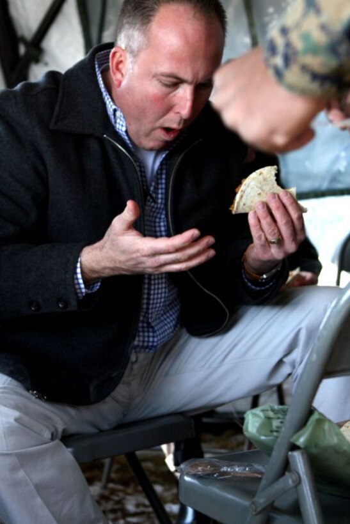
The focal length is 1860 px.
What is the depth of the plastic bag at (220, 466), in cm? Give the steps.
Opposite edges: (180, 465), (264, 471)
Actual size ≈ 12.7 cm
Size in the image = sqrt((264 - 180)^2 + (471 - 465)^2) = 84 px
Distance = focal length * actual size / size in the image = 1860 * 12.7 / 84 = 281.2 cm
